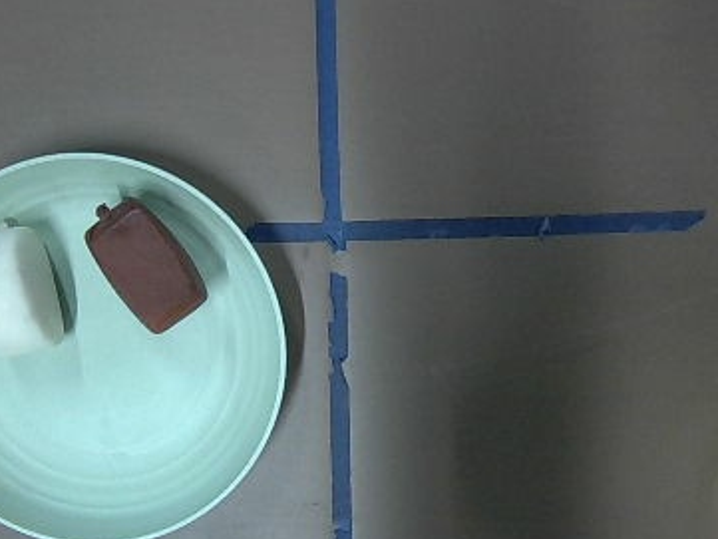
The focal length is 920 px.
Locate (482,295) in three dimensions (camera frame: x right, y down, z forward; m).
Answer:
(0.064, 0.014, 0.482)

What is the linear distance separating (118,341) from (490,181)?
0.691 feet

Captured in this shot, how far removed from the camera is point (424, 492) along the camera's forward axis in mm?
490

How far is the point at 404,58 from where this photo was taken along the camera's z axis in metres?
0.474

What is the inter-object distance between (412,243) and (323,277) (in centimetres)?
5.0

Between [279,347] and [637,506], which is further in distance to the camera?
[637,506]

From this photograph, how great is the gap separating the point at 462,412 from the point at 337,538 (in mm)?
96

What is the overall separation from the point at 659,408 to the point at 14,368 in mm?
340

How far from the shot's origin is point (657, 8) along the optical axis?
472mm

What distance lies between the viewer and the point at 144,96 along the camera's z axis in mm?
476

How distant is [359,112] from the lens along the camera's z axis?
0.476 m

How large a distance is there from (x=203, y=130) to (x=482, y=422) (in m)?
0.211

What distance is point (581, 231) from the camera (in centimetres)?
48.0

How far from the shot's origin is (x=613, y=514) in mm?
490

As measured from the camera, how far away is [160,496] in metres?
0.478

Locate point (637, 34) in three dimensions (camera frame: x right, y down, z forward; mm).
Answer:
(139, -117, 473)

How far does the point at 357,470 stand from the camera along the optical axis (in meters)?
0.490

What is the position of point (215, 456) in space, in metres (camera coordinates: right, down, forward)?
(-0.075, 0.098, 0.476)

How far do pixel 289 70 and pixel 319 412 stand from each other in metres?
0.179
